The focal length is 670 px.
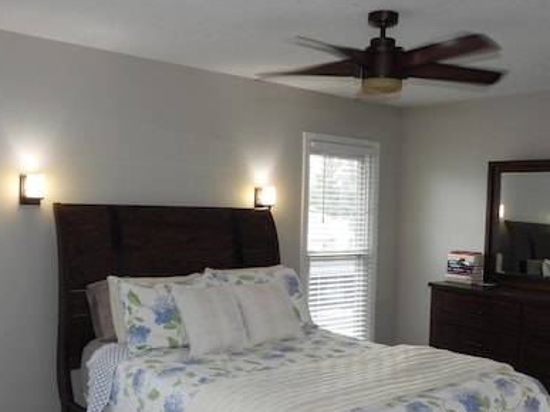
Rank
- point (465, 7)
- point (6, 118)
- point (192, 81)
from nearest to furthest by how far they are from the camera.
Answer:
point (465, 7) < point (6, 118) < point (192, 81)

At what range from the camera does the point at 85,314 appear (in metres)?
4.11

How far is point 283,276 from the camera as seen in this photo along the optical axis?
4.55 metres

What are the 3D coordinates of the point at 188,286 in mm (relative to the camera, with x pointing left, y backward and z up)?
(514, -3965, -477)

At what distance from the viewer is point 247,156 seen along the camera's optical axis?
5200 millimetres

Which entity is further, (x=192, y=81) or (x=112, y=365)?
(x=192, y=81)

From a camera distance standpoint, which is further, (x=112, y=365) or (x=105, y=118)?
(x=105, y=118)

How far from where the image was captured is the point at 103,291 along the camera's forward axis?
13.3 ft

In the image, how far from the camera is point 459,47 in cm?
282

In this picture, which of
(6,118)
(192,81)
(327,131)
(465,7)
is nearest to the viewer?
(465,7)

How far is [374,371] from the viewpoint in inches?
132

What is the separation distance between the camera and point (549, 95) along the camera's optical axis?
534cm

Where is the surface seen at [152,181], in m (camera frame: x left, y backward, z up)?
(0.85, -4.67, 0.17)

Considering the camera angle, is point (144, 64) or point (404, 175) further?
point (404, 175)

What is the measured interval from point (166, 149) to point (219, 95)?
2.04ft

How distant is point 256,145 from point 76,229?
1671 mm

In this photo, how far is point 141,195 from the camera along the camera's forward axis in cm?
461

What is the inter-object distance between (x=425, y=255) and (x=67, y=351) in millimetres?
3445

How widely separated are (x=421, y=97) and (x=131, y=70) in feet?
8.31

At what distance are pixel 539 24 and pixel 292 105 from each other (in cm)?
229

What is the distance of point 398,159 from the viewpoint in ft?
20.9

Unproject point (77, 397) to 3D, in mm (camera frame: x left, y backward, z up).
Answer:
(1230, -4147, -1191)

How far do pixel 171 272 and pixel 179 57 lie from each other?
1452 millimetres
